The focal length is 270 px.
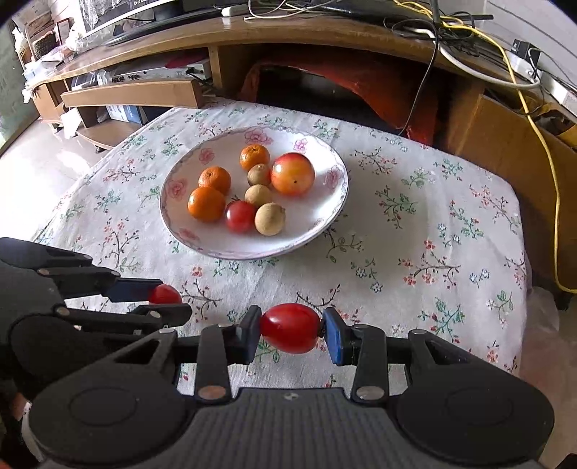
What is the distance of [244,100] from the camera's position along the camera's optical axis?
409 millimetres

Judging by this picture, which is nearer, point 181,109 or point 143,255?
point 143,255

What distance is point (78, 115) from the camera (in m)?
0.65

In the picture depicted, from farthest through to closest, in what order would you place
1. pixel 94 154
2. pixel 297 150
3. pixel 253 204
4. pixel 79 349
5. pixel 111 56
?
pixel 94 154 > pixel 111 56 > pixel 297 150 > pixel 253 204 > pixel 79 349

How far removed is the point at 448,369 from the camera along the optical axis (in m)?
0.06

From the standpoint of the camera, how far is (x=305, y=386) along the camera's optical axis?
0.559 ft

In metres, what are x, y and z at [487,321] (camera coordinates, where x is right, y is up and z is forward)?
(0.165, -0.060, 0.175)

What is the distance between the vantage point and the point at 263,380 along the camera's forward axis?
17.4 centimetres

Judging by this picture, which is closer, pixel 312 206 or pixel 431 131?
pixel 312 206

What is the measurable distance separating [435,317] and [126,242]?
296mm

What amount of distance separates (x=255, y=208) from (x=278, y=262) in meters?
0.05

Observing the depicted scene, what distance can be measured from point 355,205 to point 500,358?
0.20 metres

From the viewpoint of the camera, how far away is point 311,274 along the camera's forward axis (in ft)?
0.72

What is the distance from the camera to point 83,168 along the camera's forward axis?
985 millimetres

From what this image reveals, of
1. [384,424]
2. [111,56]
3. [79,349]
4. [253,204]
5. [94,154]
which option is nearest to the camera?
[384,424]

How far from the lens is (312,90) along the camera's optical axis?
1.326ft

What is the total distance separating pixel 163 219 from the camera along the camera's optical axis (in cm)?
21.2

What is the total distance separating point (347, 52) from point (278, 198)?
33.1 cm

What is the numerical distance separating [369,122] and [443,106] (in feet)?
0.60

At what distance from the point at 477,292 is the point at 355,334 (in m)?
0.17

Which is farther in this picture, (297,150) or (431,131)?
(431,131)

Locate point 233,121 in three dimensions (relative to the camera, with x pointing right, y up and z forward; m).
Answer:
(-0.085, 0.190, 0.356)

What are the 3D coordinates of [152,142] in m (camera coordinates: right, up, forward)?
(-0.202, 0.157, 0.331)
